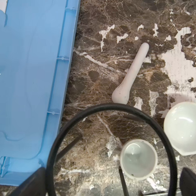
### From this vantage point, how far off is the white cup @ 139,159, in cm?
About 17.2 cm

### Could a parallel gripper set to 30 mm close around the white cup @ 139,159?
No

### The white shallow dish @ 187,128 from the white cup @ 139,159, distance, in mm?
About 80 mm

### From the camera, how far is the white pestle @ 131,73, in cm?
About 19.7 cm

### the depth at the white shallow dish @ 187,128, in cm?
About 19.1 cm

